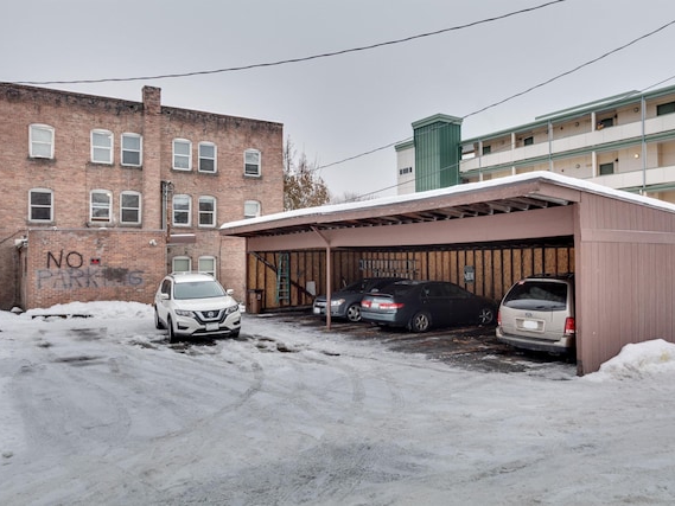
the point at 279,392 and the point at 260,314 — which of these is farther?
the point at 260,314

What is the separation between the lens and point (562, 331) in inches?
351

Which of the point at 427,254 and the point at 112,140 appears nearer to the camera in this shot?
the point at 427,254

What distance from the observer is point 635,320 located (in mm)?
9018

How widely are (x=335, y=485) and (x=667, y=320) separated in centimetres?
826

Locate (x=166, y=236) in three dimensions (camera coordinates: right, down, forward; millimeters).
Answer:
(-7774, -755, 23380)

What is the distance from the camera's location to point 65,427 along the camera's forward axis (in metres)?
5.96

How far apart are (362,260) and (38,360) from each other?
12840mm

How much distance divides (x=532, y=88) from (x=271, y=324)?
416 inches

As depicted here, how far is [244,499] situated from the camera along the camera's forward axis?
4.04 m

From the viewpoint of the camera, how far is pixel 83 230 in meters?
19.7

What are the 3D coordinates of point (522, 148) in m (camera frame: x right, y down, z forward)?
(12.48, -7.04, 34.73)

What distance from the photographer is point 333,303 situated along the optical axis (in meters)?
15.4

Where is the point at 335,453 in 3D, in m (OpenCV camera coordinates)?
(-0.02, 1.96, 5.04)

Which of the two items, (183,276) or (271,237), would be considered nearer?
(183,276)

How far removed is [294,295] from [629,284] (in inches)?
493

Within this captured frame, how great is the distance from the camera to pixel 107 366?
9384mm

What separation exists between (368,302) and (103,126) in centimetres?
1722

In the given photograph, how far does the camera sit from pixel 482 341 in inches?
467

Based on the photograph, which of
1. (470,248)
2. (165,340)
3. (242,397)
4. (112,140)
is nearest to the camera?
(242,397)

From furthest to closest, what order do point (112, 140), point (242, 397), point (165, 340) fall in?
point (112, 140), point (165, 340), point (242, 397)

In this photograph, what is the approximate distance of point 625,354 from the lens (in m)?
8.47

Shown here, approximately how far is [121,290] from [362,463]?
58.0ft
